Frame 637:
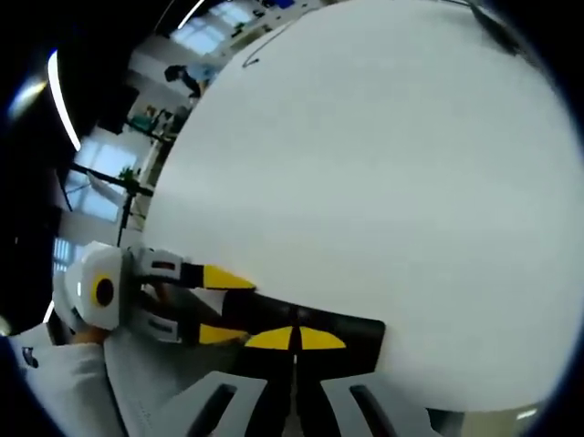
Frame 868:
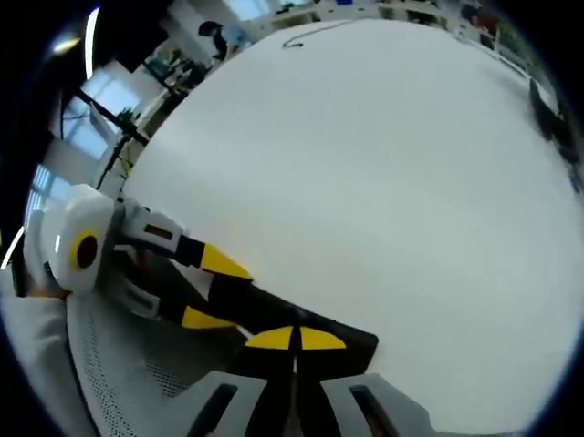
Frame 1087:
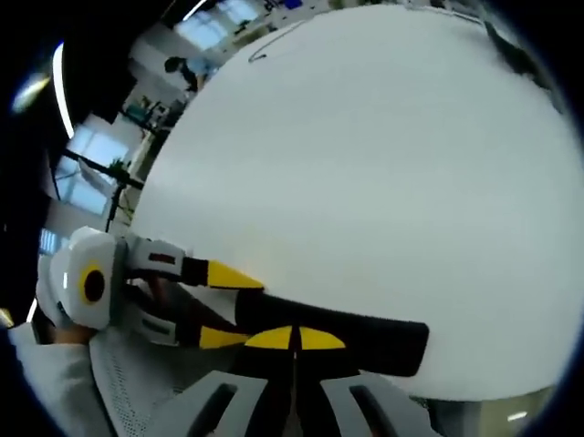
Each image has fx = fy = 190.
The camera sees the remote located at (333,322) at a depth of 0.121 meters.
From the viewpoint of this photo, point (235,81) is 0.411 meters away.
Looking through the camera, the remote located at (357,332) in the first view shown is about 0.104 meters away.
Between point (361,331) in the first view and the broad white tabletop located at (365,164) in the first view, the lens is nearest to point (361,331) in the first view.
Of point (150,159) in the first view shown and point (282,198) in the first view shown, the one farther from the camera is point (150,159) in the first view shown.
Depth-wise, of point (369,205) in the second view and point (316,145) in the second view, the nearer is point (369,205) in the second view.
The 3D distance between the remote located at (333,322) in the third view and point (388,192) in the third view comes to 0.104 meters.
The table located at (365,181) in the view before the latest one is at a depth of 0.160 meters.
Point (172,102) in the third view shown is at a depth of 1.999 meters.
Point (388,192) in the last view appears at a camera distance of 0.134 meters.
